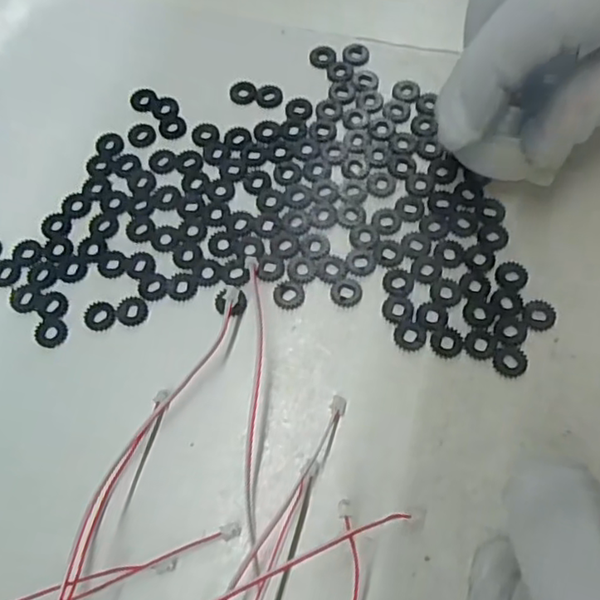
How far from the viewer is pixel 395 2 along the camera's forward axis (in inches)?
10.50

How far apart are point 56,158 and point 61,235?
0.036 m

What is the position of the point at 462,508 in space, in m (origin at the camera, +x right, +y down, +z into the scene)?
(0.049, 0.062, 0.177)

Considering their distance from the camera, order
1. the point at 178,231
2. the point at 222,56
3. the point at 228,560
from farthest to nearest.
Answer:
the point at 222,56 > the point at 178,231 > the point at 228,560

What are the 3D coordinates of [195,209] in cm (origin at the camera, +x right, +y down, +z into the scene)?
(-3.9, -3.3, 22.7)

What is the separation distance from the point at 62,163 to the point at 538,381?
0.632ft

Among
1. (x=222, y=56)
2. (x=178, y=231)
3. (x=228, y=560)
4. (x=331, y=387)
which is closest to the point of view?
(x=228, y=560)

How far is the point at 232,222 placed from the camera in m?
0.224

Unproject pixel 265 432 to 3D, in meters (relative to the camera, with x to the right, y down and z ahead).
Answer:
(-0.011, 0.043, 0.192)

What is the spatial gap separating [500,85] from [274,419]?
12.5 centimetres

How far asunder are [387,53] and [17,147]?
0.154 meters

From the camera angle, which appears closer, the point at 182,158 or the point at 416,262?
the point at 416,262

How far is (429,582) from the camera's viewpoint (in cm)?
16.9

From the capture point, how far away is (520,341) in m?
0.198

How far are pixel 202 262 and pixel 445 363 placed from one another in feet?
0.300

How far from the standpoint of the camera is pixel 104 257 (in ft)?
0.721

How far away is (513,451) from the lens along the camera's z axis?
0.183 m

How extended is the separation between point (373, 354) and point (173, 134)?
11.9cm

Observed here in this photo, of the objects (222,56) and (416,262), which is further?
(222,56)

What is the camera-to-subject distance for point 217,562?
6.87 inches

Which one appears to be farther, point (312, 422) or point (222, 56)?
point (222, 56)

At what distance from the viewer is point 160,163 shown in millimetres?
236

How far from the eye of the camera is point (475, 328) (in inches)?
7.90
